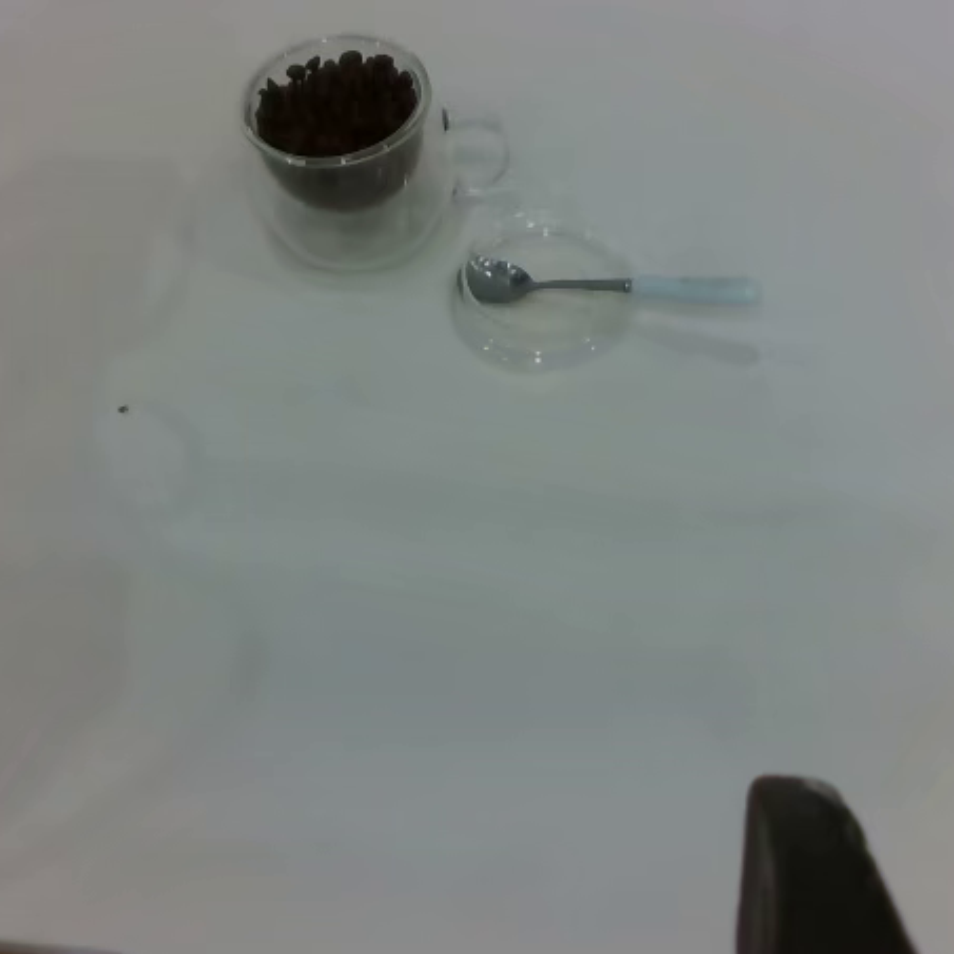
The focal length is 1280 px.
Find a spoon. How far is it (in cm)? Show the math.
Pixel: (498, 283)
Opposite edges: (466, 279), (756, 282)
Size in pixels = √((756 - 466)² + (282 - 279)²) = 290 px
Real size ≈ 13.6 cm
Depth = focal length · real size / size in pixels = 1280 · 13.6 / 290 = 60.0 cm
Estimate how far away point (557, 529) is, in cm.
53.8
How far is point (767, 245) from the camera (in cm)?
60.9
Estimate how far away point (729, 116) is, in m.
0.653
